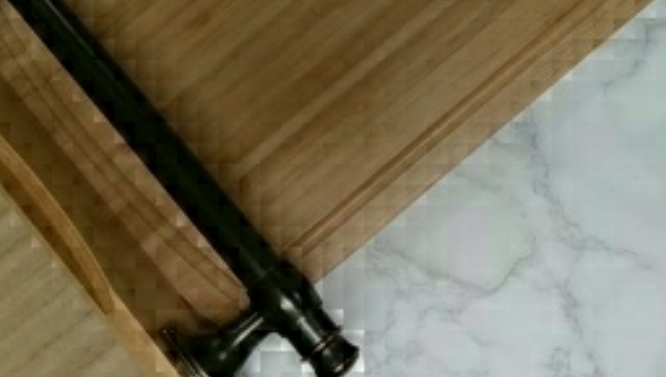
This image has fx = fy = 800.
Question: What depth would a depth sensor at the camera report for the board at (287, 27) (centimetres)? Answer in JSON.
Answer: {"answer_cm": 44.6}

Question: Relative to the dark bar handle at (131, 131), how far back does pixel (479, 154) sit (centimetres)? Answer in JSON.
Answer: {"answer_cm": 6.9}

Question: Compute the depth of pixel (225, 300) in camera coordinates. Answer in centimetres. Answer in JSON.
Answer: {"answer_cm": 44.2}

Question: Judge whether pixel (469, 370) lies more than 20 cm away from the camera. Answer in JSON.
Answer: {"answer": true}

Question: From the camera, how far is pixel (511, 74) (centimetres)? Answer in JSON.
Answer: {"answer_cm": 44.3}

